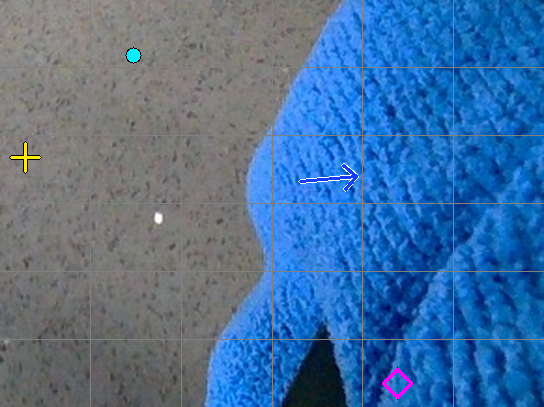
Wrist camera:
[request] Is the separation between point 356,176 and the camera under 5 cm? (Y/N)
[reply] N.
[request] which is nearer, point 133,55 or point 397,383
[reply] point 397,383
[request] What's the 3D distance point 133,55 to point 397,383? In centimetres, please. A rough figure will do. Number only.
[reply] 35
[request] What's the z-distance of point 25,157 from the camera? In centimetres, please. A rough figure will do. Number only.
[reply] 39
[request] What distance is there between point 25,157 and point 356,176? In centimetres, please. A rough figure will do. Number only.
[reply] 35
